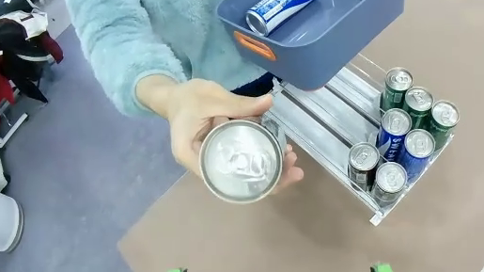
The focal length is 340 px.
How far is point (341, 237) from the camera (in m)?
0.627
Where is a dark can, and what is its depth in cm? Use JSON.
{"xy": [364, 157], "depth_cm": 54.7}
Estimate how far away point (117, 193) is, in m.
1.764
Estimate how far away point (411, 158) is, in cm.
52.7
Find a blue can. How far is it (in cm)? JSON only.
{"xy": [275, 8], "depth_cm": 49.9}
